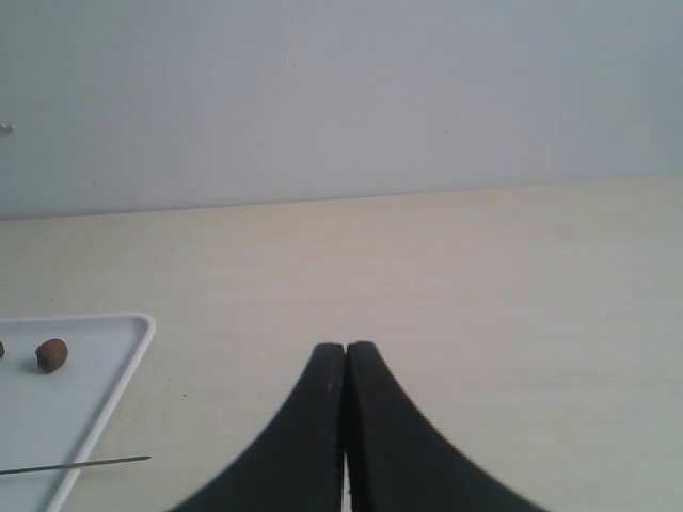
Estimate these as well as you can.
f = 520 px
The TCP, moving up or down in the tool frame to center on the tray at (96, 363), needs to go 7.1in down.
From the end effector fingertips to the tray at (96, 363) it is 15.2in.
